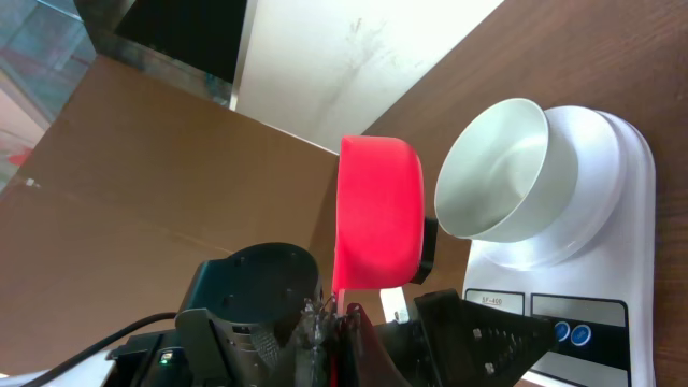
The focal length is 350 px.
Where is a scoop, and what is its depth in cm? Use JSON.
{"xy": [376, 216], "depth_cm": 10.5}
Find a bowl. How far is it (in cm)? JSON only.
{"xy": [500, 173], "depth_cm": 32.4}
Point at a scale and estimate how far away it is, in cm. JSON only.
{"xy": [618, 216], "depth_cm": 22.7}
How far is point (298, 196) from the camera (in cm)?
107.2
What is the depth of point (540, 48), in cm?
41.1
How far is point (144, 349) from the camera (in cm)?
22.2
